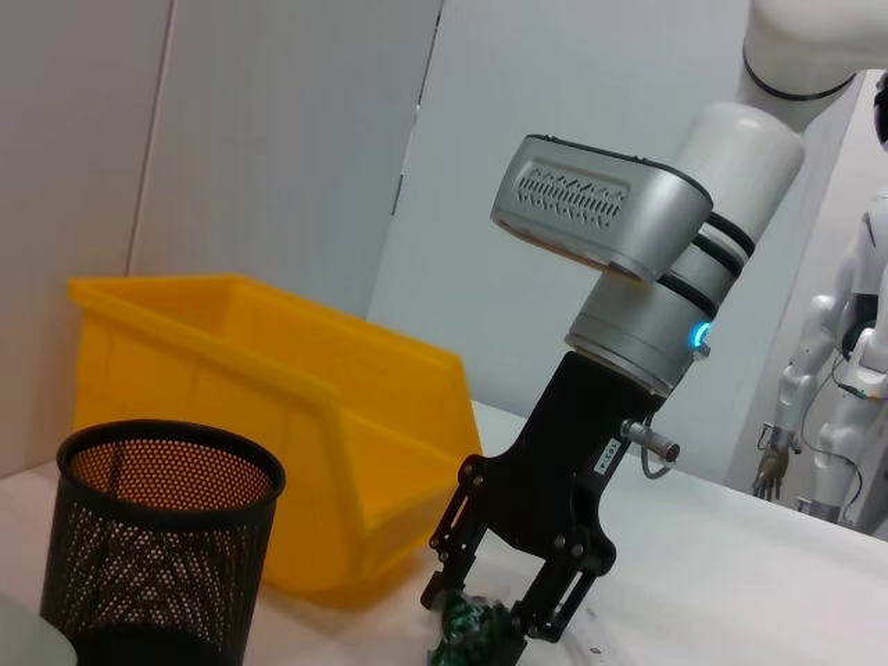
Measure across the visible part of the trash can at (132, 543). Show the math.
Physical span ≈ 7.4 cm
Opposite edges: (51, 535), (262, 558)
Span in pixels = √((262 − 51)² + (558 − 535)²) = 212 px
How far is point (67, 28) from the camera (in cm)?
43.7
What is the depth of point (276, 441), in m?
0.423
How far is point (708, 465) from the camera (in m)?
0.834
